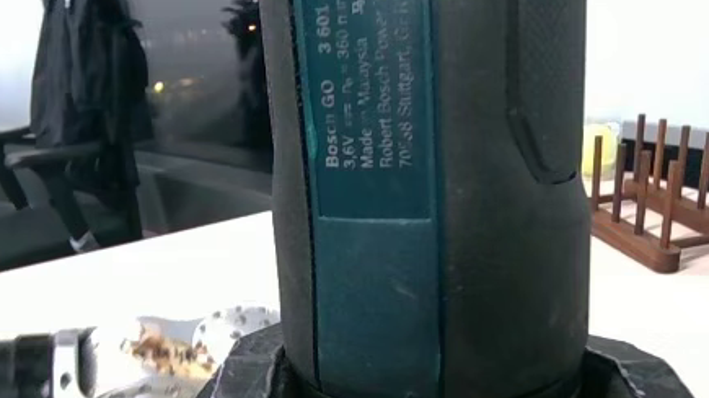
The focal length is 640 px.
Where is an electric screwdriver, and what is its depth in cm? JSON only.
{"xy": [427, 56], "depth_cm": 6.0}
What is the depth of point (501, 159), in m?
0.063
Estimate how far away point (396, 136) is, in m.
0.063
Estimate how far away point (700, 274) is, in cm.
56.0
